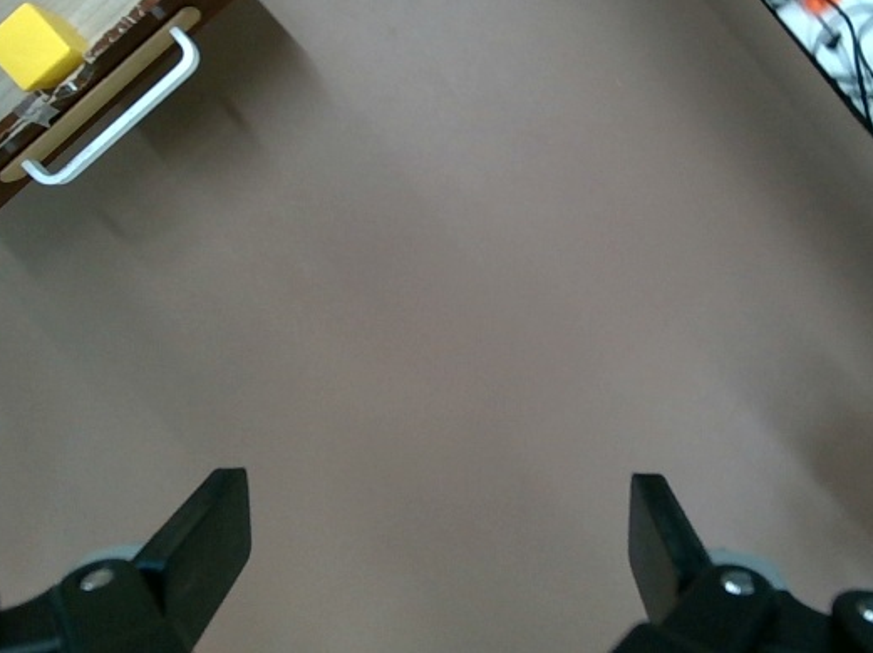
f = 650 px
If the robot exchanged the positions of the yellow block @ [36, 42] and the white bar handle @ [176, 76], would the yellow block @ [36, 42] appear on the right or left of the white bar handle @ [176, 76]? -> Right
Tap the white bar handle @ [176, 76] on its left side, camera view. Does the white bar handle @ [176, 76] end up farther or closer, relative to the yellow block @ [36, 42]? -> Farther
